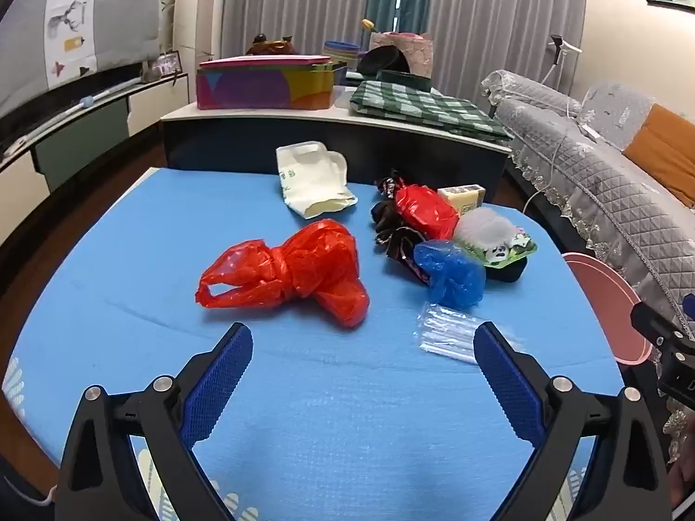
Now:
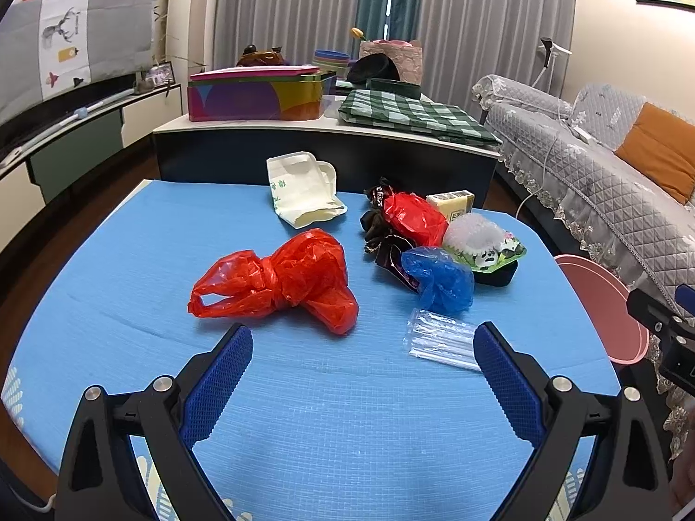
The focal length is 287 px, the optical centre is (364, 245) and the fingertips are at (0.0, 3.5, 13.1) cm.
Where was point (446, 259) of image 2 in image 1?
[459, 252]
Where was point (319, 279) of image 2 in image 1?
[331, 270]
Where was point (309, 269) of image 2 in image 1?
[321, 260]
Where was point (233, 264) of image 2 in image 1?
[243, 254]
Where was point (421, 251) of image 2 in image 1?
[434, 244]
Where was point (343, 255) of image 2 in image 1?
[355, 246]
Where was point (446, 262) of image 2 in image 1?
[458, 256]
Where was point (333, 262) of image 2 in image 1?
[345, 253]
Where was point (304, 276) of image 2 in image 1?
[316, 267]
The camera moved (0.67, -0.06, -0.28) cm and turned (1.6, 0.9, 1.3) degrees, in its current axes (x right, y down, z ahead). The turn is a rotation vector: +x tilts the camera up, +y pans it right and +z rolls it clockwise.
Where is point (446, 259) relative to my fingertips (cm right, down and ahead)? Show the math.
Match in image 1: (459, 252)
Lens distortion: small
Without the rotation = (459, 252) rotated by (-1.6, -0.9, -1.3) degrees = (454, 258)
Shift in x = 454 - 446 = 8 px, too small to triangulate
Depth ≈ 24.4 cm
Right of the camera ≈ 7.2 cm
Down from the camera ≈ 1.2 cm
From the fingertips = (right, down, depth) - fingertips = (7.2, 1.2, 24.4) - (0.0, 3.5, 13.1) = (7.2, -2.3, 11.3) cm
Between the fingers? no
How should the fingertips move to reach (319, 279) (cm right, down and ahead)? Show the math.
Match in image 1: (331, 270)
Lens distortion: small
Without the rotation = (331, 270) rotated by (-1.6, -0.9, -1.3) degrees = (327, 279)
Shift in x = 327 - 319 = 8 px, too small to triangulate
Depth ≈ 22.1 cm
Right of the camera = (x - centre x) * depth / focal length = (319 - 364) * 22.1 / 287 = -3.5 cm
Down from the camera = (y - centre y) * depth / focal length = (279 - 245) * 22.1 / 287 = 2.6 cm
From the fingertips = (right, down, depth) - fingertips = (-3.5, 2.6, 22.1) - (0.0, 3.5, 13.1) = (-3.5, -0.9, 9.0) cm
Between the fingers? no
